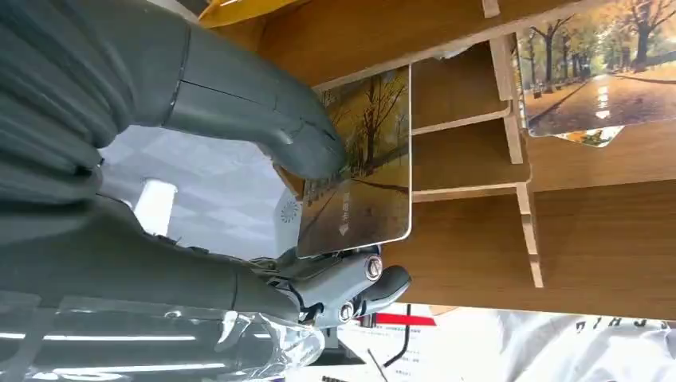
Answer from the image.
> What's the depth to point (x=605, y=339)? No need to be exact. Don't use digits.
Sixty-four centimetres.
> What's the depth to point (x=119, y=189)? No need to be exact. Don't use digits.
Three hundred sixteen centimetres.
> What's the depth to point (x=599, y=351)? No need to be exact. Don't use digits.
Sixty-three centimetres.
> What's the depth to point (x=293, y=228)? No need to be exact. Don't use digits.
One hundred thirty-one centimetres.
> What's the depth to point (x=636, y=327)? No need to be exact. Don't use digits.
Sixty-five centimetres.
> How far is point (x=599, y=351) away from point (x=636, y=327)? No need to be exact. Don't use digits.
Nine centimetres.
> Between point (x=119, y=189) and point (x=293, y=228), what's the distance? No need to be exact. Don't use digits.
Two hundred sixty-three centimetres.
